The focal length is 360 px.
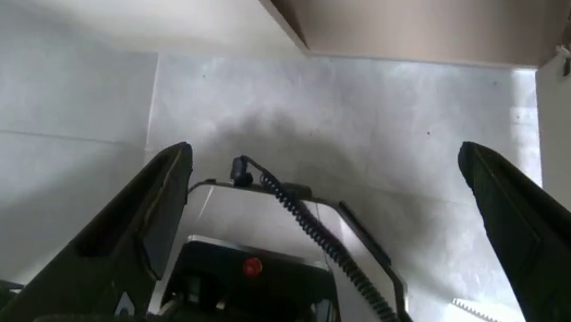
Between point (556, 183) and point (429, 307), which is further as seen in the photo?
point (429, 307)

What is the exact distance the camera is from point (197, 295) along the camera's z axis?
580 mm

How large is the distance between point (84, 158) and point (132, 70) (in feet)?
0.711

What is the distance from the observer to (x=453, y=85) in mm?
685

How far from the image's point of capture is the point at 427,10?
1.951 ft

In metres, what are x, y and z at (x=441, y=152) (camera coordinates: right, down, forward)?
(0.313, -0.017, 0.694)

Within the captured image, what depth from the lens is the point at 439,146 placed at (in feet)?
2.282

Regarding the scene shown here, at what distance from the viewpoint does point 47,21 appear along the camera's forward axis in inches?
23.82

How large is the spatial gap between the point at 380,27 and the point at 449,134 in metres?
0.251

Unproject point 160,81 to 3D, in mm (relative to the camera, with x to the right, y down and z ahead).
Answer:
(-306, -197, 893)

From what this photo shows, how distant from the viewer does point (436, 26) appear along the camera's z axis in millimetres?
591

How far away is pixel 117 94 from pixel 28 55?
20.4cm

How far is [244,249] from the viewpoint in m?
0.558

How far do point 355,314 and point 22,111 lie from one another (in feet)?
2.078

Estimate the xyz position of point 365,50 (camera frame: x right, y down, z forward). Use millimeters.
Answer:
(145, -197, 630)

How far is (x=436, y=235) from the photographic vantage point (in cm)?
70.0

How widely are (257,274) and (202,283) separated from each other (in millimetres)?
98

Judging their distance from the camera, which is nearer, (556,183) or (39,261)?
(556,183)

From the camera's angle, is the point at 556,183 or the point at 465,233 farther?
the point at 465,233

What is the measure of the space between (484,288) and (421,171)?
25.6 cm

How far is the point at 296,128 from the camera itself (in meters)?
0.796
